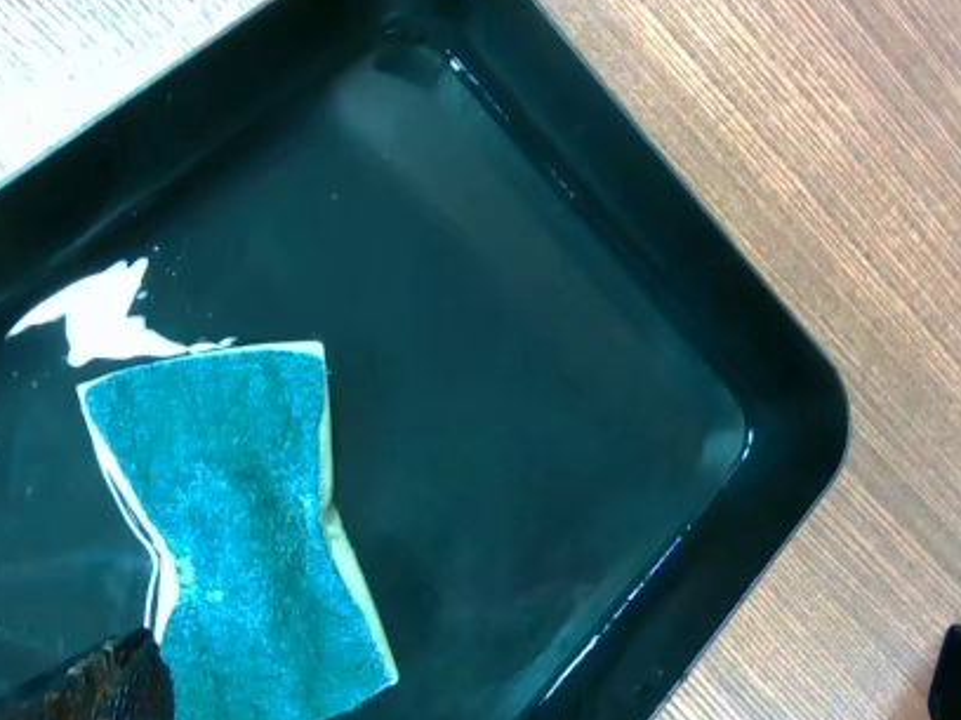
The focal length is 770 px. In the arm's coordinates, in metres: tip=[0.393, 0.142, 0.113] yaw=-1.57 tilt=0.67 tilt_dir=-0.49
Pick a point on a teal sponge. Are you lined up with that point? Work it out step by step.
Teal sponge: at (246, 540)
Going straight down, the gripper lands at: (392, 573)
Offset right in the picture ≈ -0.038 m
Offset up in the picture ≈ 0.011 m
Picture right, in the arm's axes = (cos(yaw), sin(yaw)) = (cos(-1.57), sin(-1.57)) = (0.001, -1.000)
Picture up, in the arm's axes = (-sin(yaw), cos(yaw)) = (1.000, 0.001)
Move = offset right × picture right + offset up × picture up = -0.038 × (0.001, -1.000) + 0.011 × (1.000, 0.001) = (0.011, 0.038) m
Goal = tip + move = (0.393, 0.142) + (0.011, 0.038) = (0.404, 0.180) m
Length of the move = √(0.011² + 0.038²) = 0.040 m
Lined up (within 0.02 m)? 0.040 ≥ 0.02, so no
